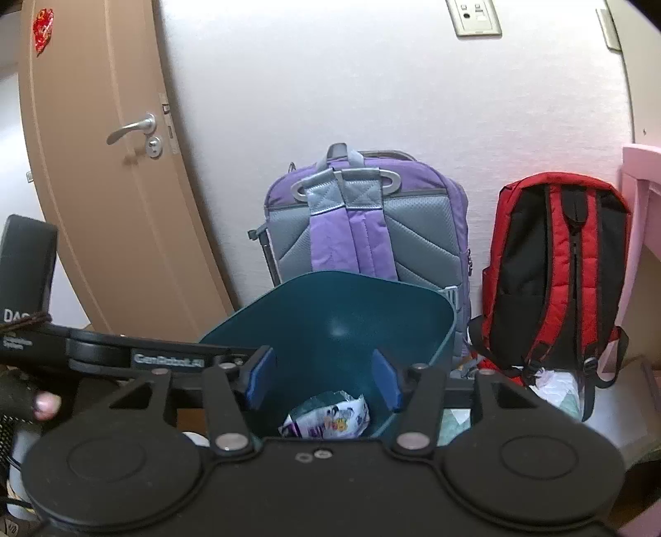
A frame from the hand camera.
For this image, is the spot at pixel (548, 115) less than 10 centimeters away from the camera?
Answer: no
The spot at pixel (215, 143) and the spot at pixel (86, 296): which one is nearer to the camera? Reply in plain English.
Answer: Comparing the spot at pixel (215, 143) with the spot at pixel (86, 296), the nearer to the camera is the spot at pixel (215, 143).
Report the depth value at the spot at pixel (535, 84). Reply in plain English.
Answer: From the lens, the spot at pixel (535, 84) is about 35.1 centimeters away.
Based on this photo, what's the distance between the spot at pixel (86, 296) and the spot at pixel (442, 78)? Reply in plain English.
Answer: distance from the spot at pixel (86, 296) to the spot at pixel (442, 78) is roughly 136.9 centimeters
